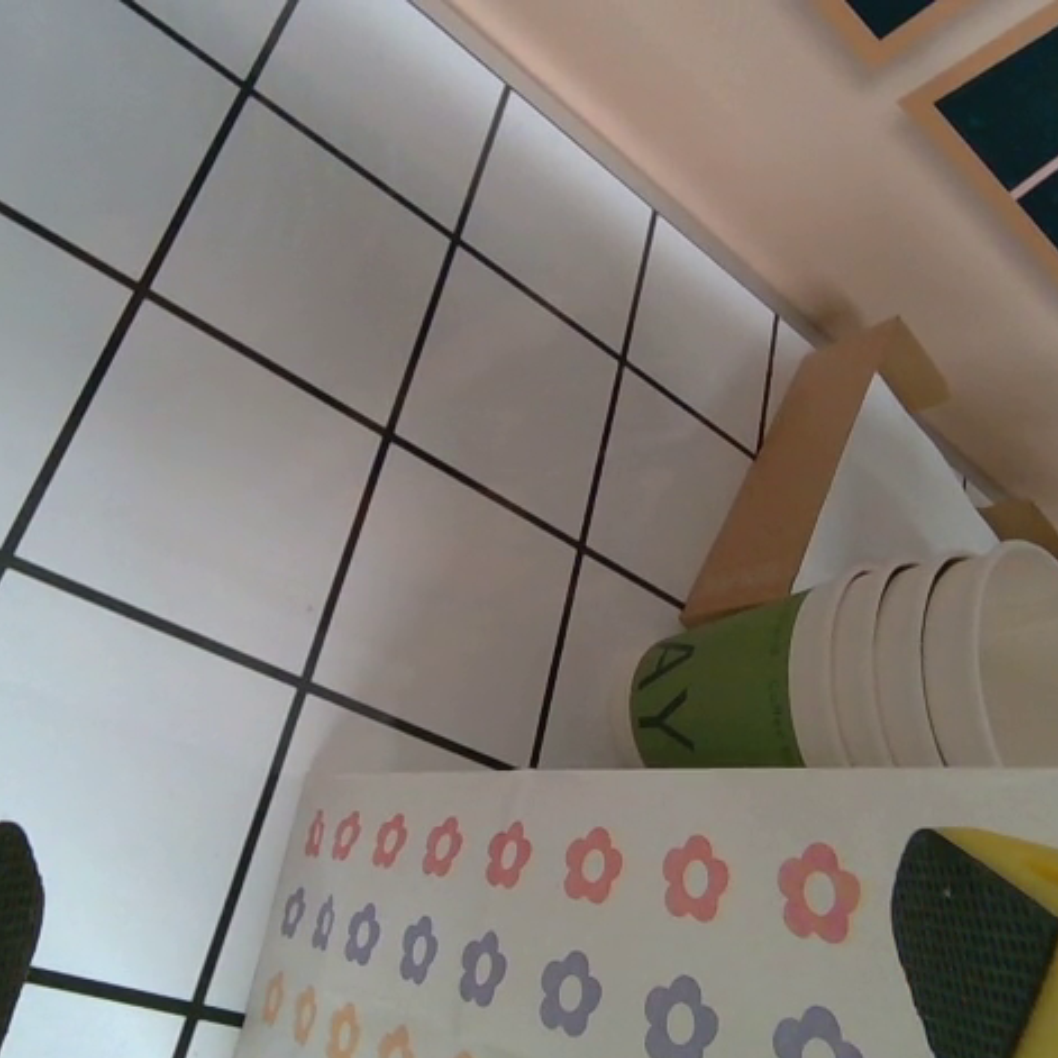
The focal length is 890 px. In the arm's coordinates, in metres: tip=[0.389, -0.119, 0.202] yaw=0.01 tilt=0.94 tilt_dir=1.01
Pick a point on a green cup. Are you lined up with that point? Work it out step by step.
Green cup: pixel (731, 683)
Where the gripper would land if it went straight down: (54, 828)
Error right in the picture ≈ 0.202 m
Error up in the picture ≈ 0.047 m
Picture right, in the arm's axes = (cos(yaw), sin(yaw)) = (cos(0.01), sin(0.01)) = (1.000, 0.010)
Picture up, in the arm's axes = (-sin(yaw), cos(yaw)) = (-0.010, 1.000)
Move = error right * picture right + error up * picture up = 0.202 * (1.000, 0.010) + 0.047 * (-0.010, 1.000) = (0.202, 0.049) m
Goal = tip + move = (0.389, -0.119) + (0.202, 0.049) = (0.591, -0.070) m
Distance to move = sqrt(0.202^2 + 0.049^2) = 0.208 m
Lined up (within 0.02 m)? 0.208 >= 0.02, so no
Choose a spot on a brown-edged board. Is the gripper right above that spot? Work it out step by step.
Brown-edged board: pixel (796, 475)
Where the gripper would land if it went straight down: (54, 828)
Error right in the picture ≈ 0.305 m
Error up in the picture ≈ 0.157 m
Picture right, in the arm's axes = (cos(yaw), sin(yaw)) = (cos(0.01), sin(0.01)) = (1.000, 0.010)
Picture up, in the arm's axes = (-sin(yaw), cos(yaw)) = (-0.010, 1.000)
Move = error right * picture right + error up * picture up = 0.305 * (1.000, 0.010) + 0.157 * (-0.010, 1.000) = (0.303, 0.160) m
Goal = tip + move = (0.389, -0.119) + (0.303, 0.160) = (0.692, 0.041) m
Distance to move = sqrt(0.303^2 + 0.160^2) = 0.343 m
Lined up (within 0.02 m)? 0.343 >= 0.02, so no
